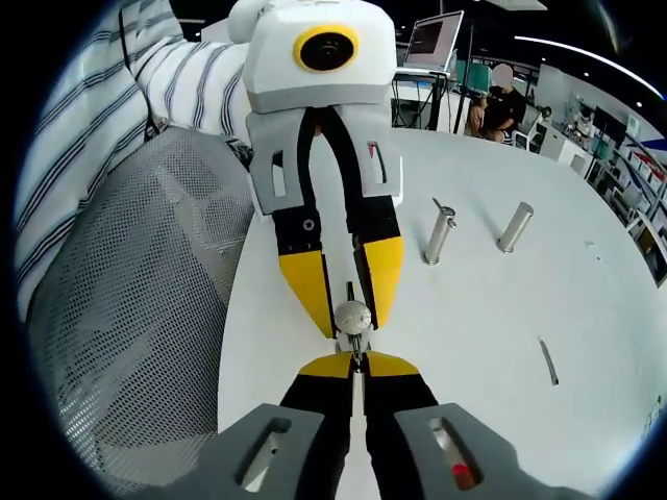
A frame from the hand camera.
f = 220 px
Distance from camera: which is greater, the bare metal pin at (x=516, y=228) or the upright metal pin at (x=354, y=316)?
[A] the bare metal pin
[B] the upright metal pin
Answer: A
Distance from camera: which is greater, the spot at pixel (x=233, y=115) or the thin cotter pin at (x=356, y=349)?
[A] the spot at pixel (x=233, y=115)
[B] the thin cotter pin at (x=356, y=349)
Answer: A
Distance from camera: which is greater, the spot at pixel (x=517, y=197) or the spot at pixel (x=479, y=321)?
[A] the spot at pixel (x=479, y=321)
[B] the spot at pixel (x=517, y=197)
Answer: B
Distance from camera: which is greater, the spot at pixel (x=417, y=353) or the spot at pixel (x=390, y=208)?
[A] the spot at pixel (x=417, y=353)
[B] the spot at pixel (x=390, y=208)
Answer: A
